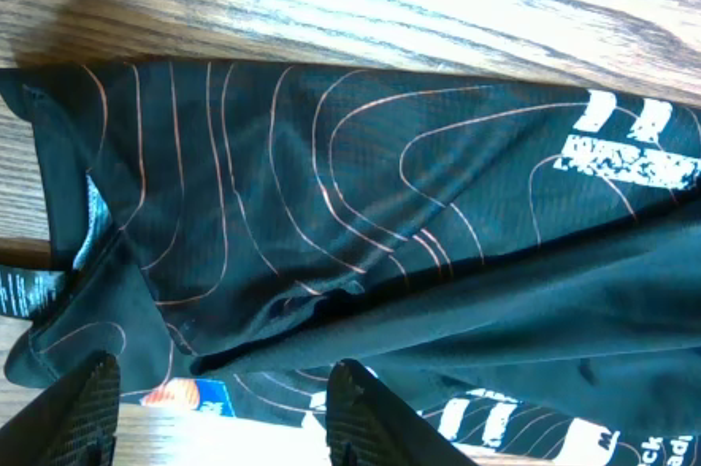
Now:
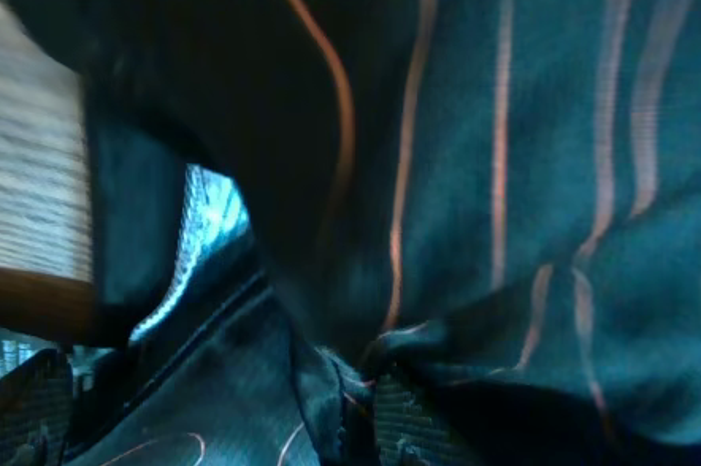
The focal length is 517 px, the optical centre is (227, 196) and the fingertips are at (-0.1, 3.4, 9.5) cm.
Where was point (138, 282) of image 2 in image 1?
[73, 237]
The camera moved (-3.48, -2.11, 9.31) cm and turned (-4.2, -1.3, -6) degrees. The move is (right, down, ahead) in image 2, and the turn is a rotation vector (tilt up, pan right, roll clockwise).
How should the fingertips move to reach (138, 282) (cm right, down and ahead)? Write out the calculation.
Same point in image 1: (73, 237)
Lens distortion: small
With the camera's turn undone = (73, 237) rotated by (4.2, 1.3, 6) degrees = (85, 183)
Parallax in y = 183 - 282 = -99 px
Pixels from centre = 183 - 196 = -13 px
Depth = (focal length · move down - pixels from centre · move ahead) / parallax = (517 · (-2.11) - (-13) · 9.31) / (-99) = (-1090.87 - (-121.03)) / (-99) = -969.84 / (-99) = 9.8 cm
Right of the camera = (x - centre x) · depth / focal length = (138 - 227) · 9.8 / 517 = -1.7 cm
Down from the camera = (y - centre y) · depth / focal length = (282 - 196) · 9.8 / 517 = 1.6 cm
From the fingertips = (right, down, depth) - fingertips = (-1.7, 1.6, 9.8) - (-0.1, 3.4, 9.5) = (-1.6, -1.8, 0.3) cm
Would closing now pinch that exact spot? maybe
